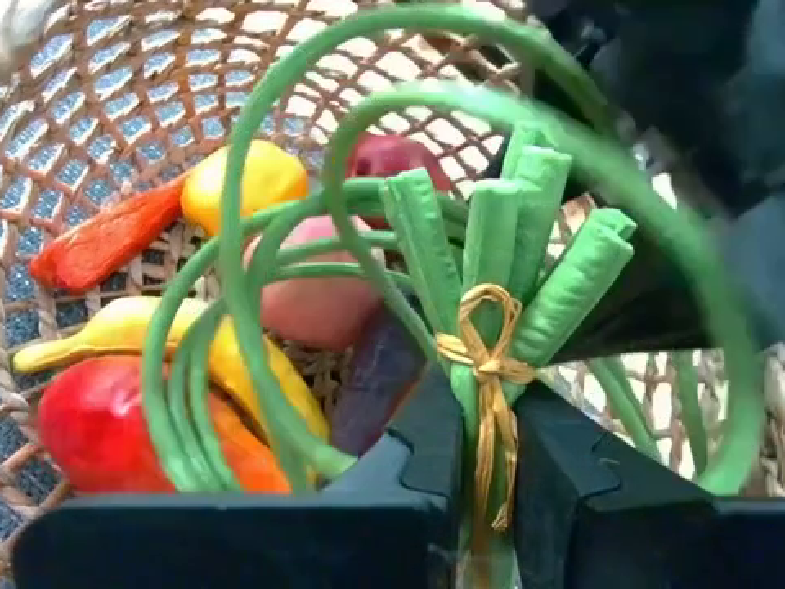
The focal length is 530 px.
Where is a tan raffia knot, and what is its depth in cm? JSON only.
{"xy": [463, 349], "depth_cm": 9.4}
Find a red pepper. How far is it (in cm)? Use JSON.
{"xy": [82, 269], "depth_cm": 24.2}
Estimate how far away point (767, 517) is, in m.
0.035
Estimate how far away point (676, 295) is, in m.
0.145
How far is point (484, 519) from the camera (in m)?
0.088
